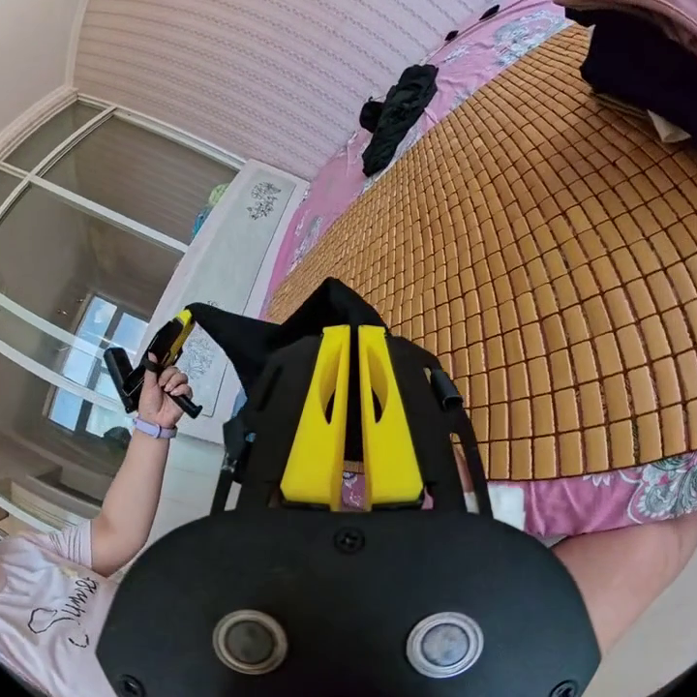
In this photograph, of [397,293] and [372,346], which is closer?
[372,346]

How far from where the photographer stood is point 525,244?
0.823 feet

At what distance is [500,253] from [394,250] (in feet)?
0.80

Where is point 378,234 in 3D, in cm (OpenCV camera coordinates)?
(6.8, -24.8, 56.0)

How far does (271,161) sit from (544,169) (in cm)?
184.9

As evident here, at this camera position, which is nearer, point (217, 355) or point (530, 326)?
point (530, 326)

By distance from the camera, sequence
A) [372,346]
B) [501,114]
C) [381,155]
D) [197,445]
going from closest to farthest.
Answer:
1. [372,346]
2. [501,114]
3. [381,155]
4. [197,445]

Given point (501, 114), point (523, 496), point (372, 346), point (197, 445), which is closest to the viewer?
point (372, 346)

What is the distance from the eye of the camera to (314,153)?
1.48 m

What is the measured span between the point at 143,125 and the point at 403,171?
6.411ft

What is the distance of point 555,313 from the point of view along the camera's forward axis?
8.15 inches

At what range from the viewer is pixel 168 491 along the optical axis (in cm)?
90.3

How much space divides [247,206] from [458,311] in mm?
1522

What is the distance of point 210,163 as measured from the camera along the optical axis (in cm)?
146.4

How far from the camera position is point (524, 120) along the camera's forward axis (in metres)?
0.28

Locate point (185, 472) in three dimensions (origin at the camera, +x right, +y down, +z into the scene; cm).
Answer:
(-67.9, 53.4, 96.0)

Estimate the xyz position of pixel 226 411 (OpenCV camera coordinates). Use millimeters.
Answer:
(-509, 270, 1055)

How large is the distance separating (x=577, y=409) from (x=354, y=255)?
1.824 ft

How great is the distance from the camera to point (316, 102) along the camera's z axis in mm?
1159

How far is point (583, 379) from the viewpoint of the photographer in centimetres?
17.0

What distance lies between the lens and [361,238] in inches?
24.71

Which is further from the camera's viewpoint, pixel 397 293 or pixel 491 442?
pixel 397 293

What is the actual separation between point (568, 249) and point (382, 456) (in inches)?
10.91
